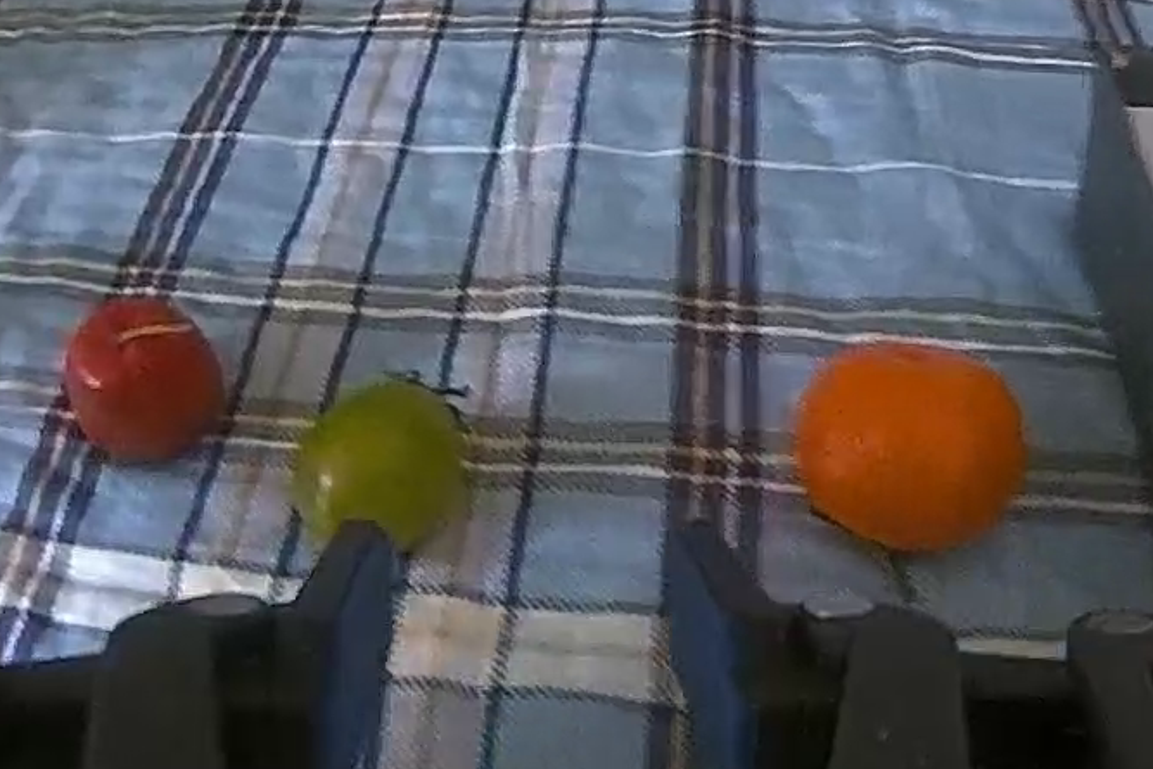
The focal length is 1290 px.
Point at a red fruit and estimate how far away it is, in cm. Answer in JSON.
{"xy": [142, 381], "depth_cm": 23.0}
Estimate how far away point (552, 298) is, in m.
0.264
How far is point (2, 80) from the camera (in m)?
0.346
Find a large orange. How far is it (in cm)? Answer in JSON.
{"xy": [901, 434], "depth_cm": 19.6}
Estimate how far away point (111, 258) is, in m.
0.287
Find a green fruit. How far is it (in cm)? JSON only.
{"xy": [382, 458], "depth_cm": 21.3}
